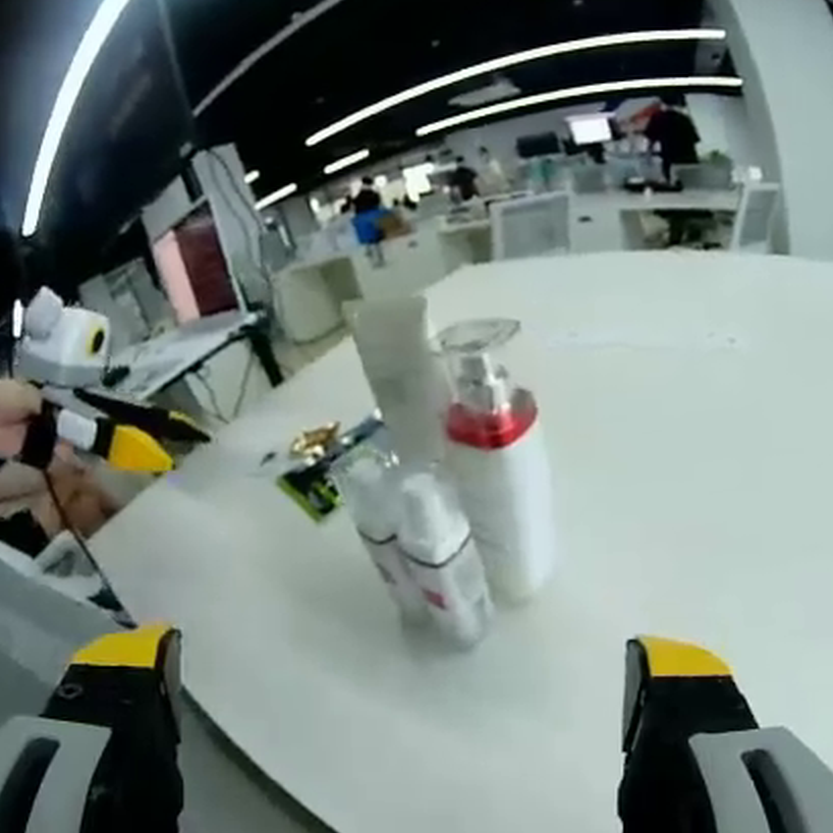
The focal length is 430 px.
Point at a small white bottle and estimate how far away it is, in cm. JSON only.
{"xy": [436, 544], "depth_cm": 18.7}
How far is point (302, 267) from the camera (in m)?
3.600
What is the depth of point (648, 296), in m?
0.603
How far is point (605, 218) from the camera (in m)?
1.885
